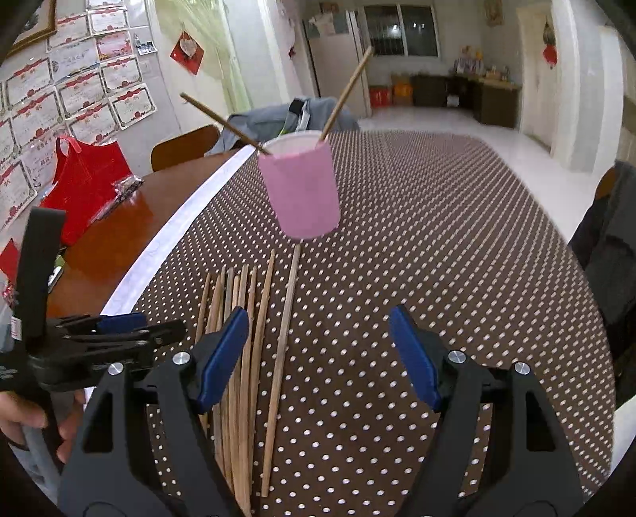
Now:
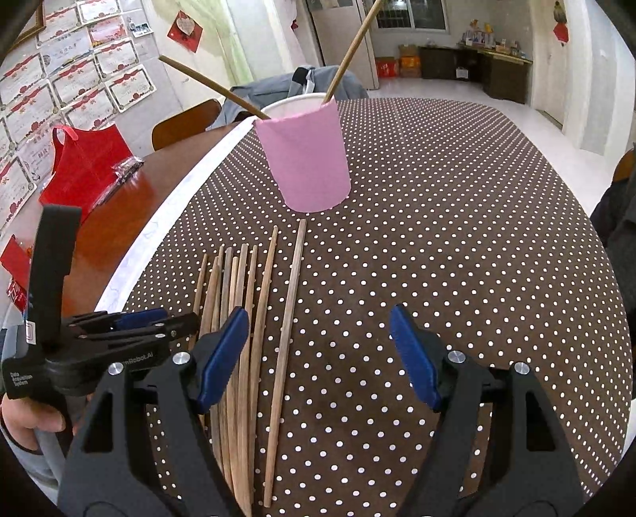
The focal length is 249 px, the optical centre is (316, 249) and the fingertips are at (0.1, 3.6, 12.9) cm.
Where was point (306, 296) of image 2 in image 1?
[300, 311]
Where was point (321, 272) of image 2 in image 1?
[313, 291]
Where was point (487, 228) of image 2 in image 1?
[470, 255]
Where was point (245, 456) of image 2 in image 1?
[244, 451]
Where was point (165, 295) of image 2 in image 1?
[170, 308]
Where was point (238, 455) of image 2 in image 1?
[238, 449]
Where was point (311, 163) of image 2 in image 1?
[306, 195]
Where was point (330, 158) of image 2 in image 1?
[322, 192]
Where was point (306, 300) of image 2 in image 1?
[300, 314]
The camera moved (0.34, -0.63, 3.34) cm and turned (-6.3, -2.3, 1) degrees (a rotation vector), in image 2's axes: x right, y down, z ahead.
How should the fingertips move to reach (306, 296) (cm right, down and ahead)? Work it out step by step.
In image 1: (300, 311)
Lens distortion: small
Without the rotation = (300, 311) rotated by (6.3, 2.3, -1) degrees = (311, 283)
Parallax in y = 283 - 296 = -13 px
Pixels from centre = 283 - 249 = 34 px
Depth = (focal length × move down - pixels from centre × move ahead) / parallax = (249 × (-0.63) - 34 × 3.34) / (-13) = (-156.87 - 113.56) / (-13) = -270.43 / (-13) = 20.8 cm
Right of the camera = (x - centre x) × depth / focal length = (306 - 316) × 20.8 / 249 = -0.8 cm
Down from the camera = (y - centre y) × depth / focal length = (296 - 249) × 20.8 / 249 = 3.9 cm
Offset = (right, down, depth) - fingertips = (-0.8, 3.9, 20.8) - (0.1, 3.6, 12.9) = (-0.9, 0.3, 7.9) cm
Would the fingertips close on that exact spot? no
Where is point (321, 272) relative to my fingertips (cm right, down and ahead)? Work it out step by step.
In image 1: (313, 291)
Lens distortion: too large to triangulate
Depth ≈ 22.4 cm
Right of the camera = (x - centre x) × depth / focal length = (321 - 316) × 22.4 / 249 = 0.4 cm
Down from the camera = (y - centre y) × depth / focal length = (272 - 249) × 22.4 / 249 = 2.1 cm
Offset = (right, down, depth) - fingertips = (0.4, 2.1, 22.4) - (0.1, 3.6, 12.9) = (0.3, -1.5, 9.5) cm
Would the fingertips close on that exact spot? no
